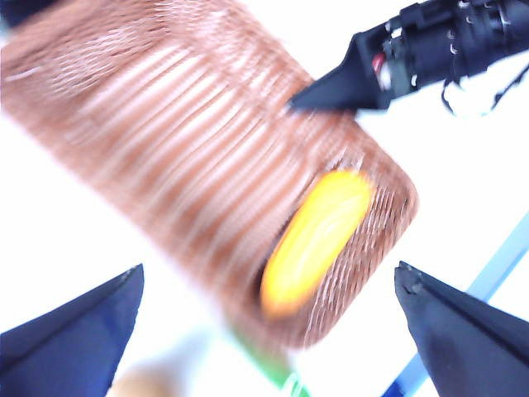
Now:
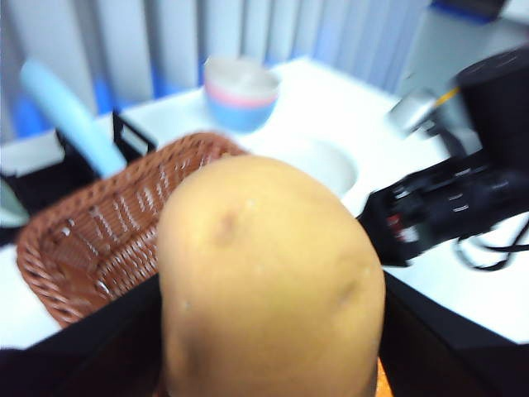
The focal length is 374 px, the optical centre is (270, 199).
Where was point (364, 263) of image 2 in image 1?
moved
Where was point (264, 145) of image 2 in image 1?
out of view
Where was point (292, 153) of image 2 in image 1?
out of view
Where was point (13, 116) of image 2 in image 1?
out of view
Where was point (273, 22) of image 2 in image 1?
out of view
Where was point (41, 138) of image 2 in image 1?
out of view
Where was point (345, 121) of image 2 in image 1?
out of view
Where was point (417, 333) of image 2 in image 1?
on the gripper
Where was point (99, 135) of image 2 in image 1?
out of view
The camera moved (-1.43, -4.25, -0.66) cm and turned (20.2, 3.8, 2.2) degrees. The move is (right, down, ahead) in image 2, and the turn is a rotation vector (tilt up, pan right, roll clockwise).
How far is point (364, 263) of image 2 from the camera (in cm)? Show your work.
Same point in image 1: it moved, so can't triangulate
Estimated depth ~ 8.9 cm
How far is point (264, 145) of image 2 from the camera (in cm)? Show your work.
Same point in image 1: out of view, so can't triangulate
Estimated depth ~ 71.3 cm
